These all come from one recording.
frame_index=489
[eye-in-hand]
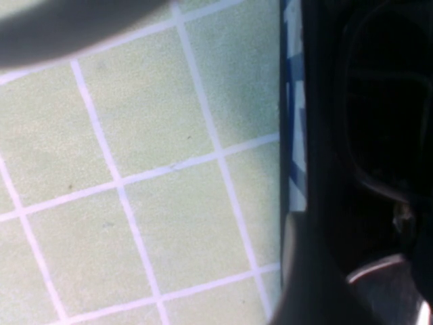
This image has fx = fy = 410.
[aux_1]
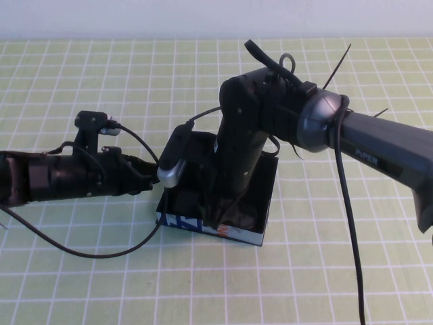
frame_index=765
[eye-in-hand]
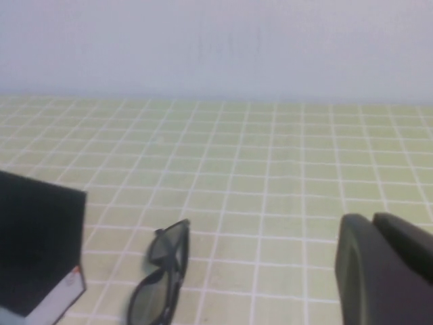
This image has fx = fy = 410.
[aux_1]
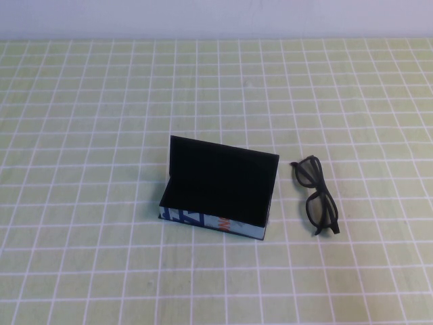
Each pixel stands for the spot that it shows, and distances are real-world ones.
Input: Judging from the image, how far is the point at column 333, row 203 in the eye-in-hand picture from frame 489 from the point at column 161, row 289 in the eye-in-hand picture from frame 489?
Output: 0.073 meters
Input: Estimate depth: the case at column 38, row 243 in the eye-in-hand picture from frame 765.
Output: 0.383 meters
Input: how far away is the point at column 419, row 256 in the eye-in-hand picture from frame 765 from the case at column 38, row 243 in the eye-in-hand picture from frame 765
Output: 0.362 meters
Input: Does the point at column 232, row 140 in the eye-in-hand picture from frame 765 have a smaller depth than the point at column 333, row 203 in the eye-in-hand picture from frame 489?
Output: no
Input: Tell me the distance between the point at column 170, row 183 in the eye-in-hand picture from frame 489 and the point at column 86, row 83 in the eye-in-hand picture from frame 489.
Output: 0.046 meters
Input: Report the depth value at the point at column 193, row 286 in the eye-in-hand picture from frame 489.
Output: 0.159 meters
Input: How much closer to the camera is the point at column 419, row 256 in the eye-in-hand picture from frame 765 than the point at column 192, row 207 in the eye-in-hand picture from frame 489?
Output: 0.060 meters
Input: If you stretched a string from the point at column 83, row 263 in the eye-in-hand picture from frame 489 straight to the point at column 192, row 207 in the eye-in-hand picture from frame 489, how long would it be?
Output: 0.049 meters
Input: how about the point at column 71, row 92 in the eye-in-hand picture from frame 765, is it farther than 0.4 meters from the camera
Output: yes
